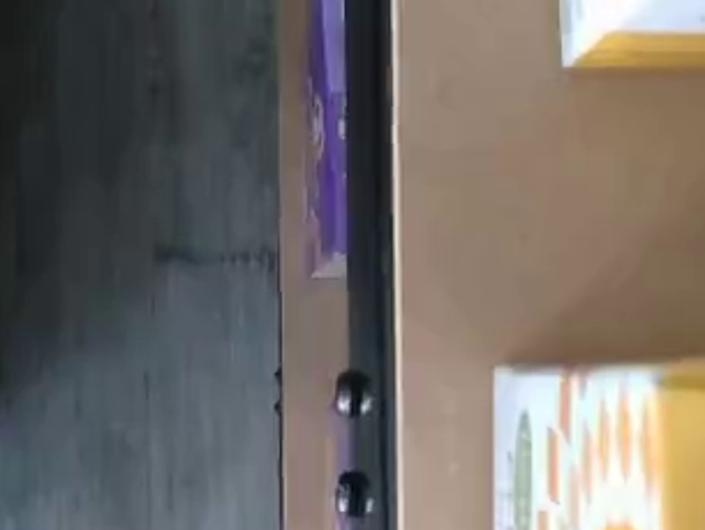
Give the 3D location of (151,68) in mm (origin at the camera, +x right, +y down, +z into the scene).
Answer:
(-138, -135, 969)

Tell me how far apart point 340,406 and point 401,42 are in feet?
0.273

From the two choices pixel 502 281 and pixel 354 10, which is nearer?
pixel 502 281

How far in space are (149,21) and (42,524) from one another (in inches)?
13.59

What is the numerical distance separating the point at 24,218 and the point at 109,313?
0.280 ft

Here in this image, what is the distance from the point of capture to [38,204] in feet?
3.134

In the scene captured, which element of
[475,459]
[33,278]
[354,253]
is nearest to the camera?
[475,459]

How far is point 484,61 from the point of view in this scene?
9.46 inches

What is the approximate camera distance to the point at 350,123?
11.71 inches

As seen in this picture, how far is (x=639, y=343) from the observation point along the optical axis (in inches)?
9.38

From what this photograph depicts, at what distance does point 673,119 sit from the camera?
0.793 ft

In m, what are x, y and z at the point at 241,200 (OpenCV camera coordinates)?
(-0.077, -0.045, 0.967)

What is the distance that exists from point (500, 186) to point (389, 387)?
43 millimetres

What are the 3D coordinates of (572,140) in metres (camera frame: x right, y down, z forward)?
(0.038, -0.022, 0.240)

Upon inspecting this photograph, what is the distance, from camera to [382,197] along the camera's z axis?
25.9 centimetres

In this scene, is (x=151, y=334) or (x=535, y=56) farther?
(x=151, y=334)

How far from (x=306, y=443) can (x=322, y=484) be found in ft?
0.093

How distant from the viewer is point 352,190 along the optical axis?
294 millimetres

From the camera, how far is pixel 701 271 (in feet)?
0.788

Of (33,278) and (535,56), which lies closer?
(535,56)

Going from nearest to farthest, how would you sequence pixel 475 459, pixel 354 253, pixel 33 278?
pixel 475 459, pixel 354 253, pixel 33 278

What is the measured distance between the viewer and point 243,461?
0.952 m

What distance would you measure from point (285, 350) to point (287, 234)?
2.92 inches
